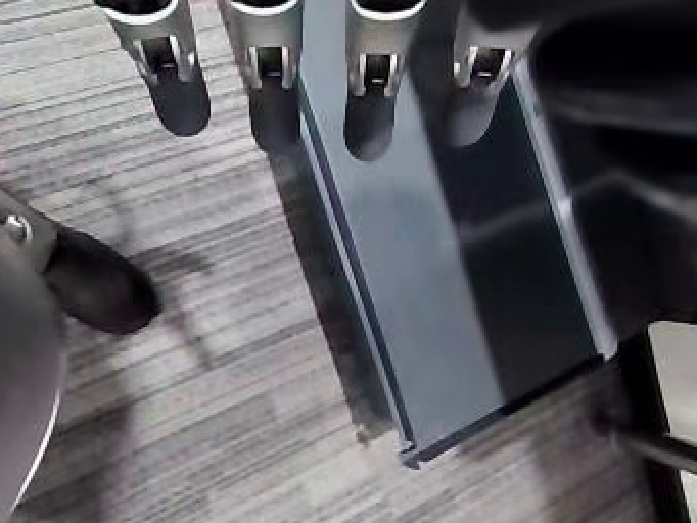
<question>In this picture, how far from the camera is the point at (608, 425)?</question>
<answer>78.6 cm</answer>
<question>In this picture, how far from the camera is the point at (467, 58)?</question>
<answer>13.5 cm</answer>
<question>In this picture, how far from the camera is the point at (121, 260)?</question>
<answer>54.4 cm</answer>
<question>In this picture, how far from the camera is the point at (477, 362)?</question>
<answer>53.5 cm</answer>
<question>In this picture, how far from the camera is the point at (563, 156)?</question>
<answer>56.0 cm</answer>
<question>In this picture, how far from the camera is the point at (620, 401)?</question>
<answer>79.4 cm</answer>
